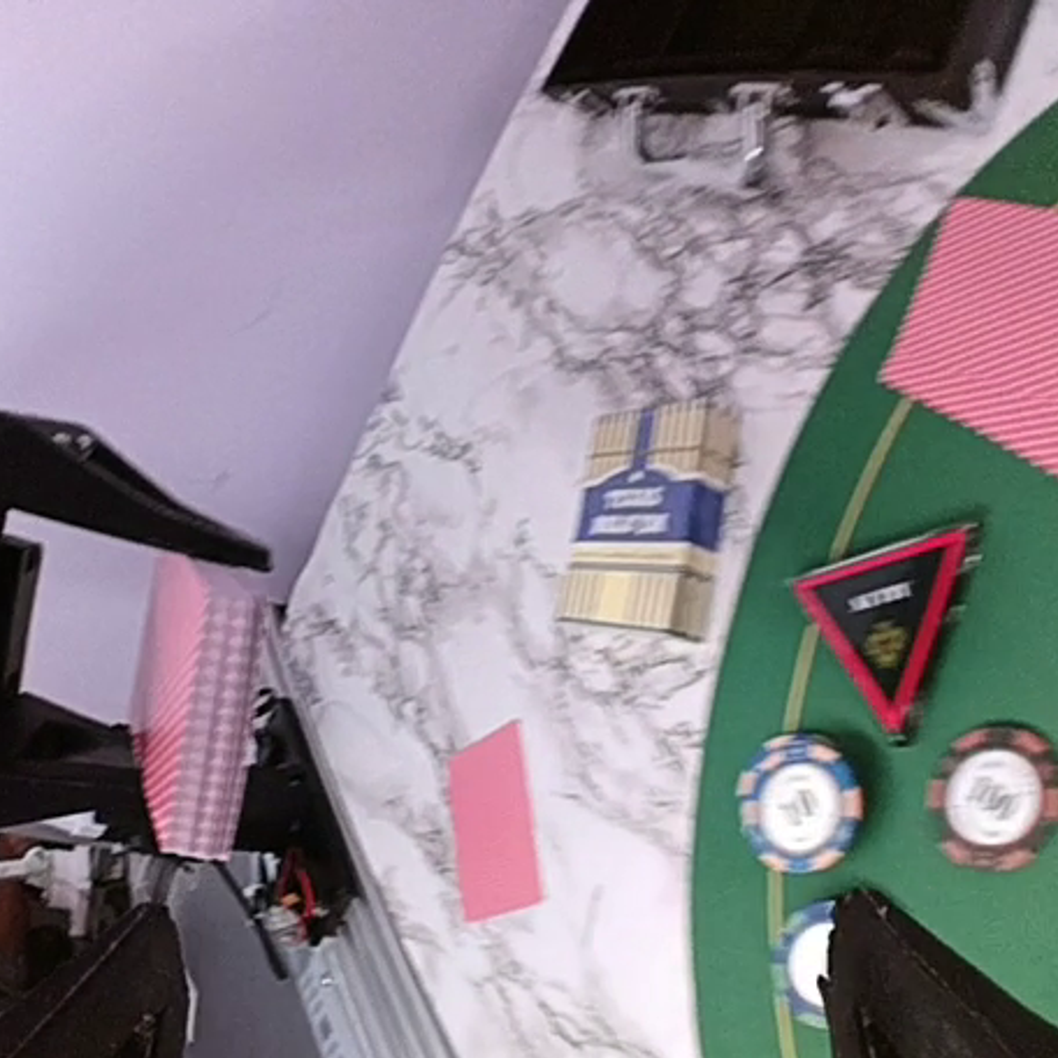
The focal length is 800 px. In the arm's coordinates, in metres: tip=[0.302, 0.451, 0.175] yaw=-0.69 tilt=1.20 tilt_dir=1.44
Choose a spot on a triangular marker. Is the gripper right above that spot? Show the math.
Triangular marker: at (878, 604)
Where the gripper would land: (976, 889)
Gap right in the picture ≈ -0.012 m
Gap up in the picture ≈ 0.087 m
Picture right, in the arm's axes = (cos(yaw), sin(yaw)) = (cos(-0.69), sin(-0.69)) = (0.771, -0.637)
Picture up, in the arm's axes = (-sin(yaw), cos(yaw)) = (0.637, 0.771)
Move = gap right × picture right + gap up × picture up = -0.012 × (0.771, -0.637) + 0.087 × (0.637, 0.771) = (0.046, 0.075) m
New position = tip + move = (0.302, 0.451) + (0.046, 0.075) = (0.348, 0.526) m
Length of the move = √(0.046² + 0.075²) = 0.088 m
Lined up (within 0.02 m)? 0.088 ≥ 0.02, so no
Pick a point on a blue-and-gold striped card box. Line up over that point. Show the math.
Blue-and-gold striped card box: at (655, 486)
Where the gripper would land: (976, 889)
Gap right in the picture ≈ -0.088 m
Gap up in the picture ≈ 0.160 m
Picture right, in the arm's axes = (cos(yaw), sin(yaw)) = (cos(-0.69), sin(-0.69)) = (0.771, -0.637)
Picture up, in the arm's axes = (-sin(yaw), cos(yaw)) = (0.637, 0.771)
Move = gap right × picture right + gap up × picture up = -0.088 × (0.771, -0.637) + 0.160 × (0.637, 0.771) = (0.034, 0.179) m
New position = tip + move = (0.302, 0.451) + (0.034, 0.179) = (0.336, 0.630) m
Length of the move = √(0.034² + 0.179²) = 0.182 m
Lined up to begin with (within 0.02 m)? 0.182 ≥ 0.02, so no
